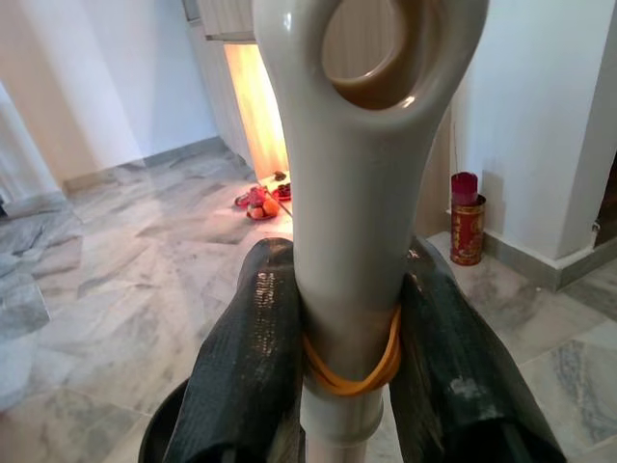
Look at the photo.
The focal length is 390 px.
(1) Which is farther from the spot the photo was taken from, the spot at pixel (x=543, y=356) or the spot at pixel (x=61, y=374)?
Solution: the spot at pixel (x=61, y=374)
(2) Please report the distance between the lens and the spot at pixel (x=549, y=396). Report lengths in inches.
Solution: 35.5 inches
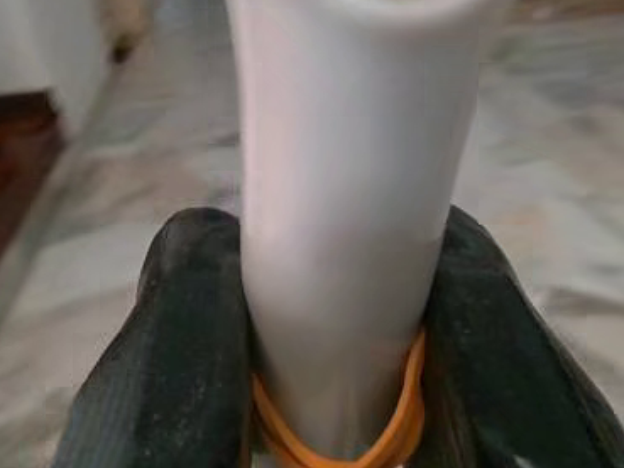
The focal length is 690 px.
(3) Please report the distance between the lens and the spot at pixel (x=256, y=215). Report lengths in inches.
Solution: 2.6 inches
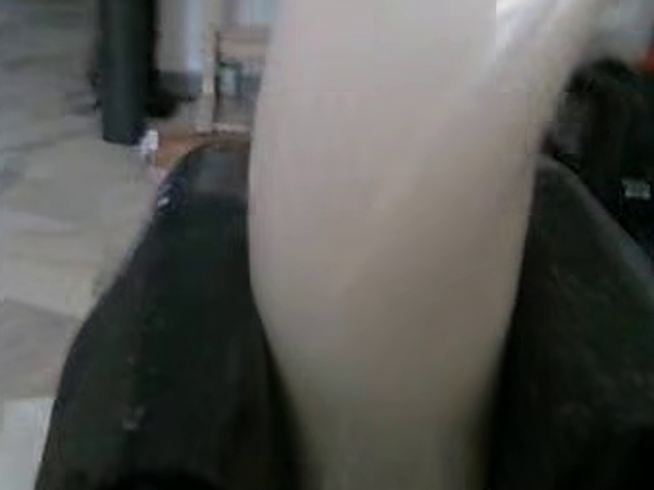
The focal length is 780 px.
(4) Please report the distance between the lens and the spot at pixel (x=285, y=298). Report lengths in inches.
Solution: 2.4 inches
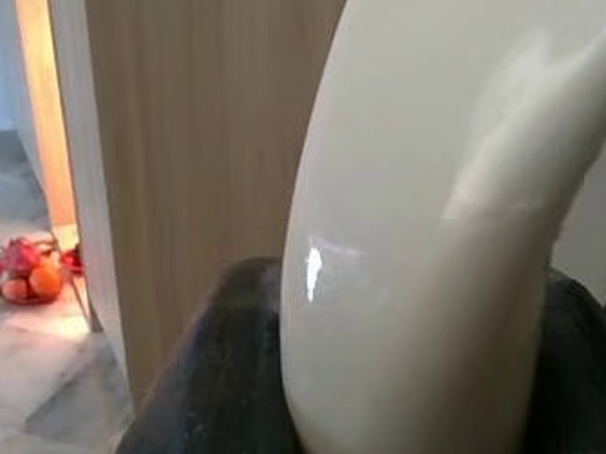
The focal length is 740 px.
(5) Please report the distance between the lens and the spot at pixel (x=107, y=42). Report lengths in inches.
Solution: 41.0 inches
